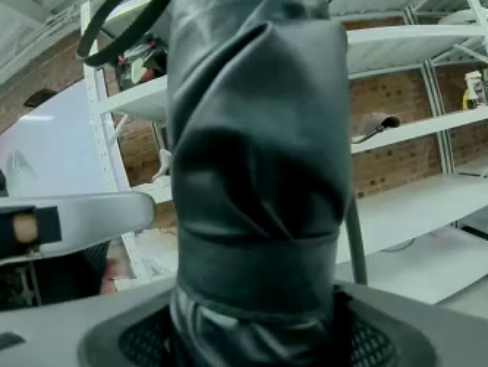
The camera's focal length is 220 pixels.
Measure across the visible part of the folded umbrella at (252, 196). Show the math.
Real span ≈ 6.3 cm
Edges: (174, 197), (351, 196)
Apparent span = √((351 - 174)² + (197 - 196)²) = 177 px
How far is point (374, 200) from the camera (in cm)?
137.2
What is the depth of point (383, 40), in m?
0.779
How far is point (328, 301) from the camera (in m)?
0.081
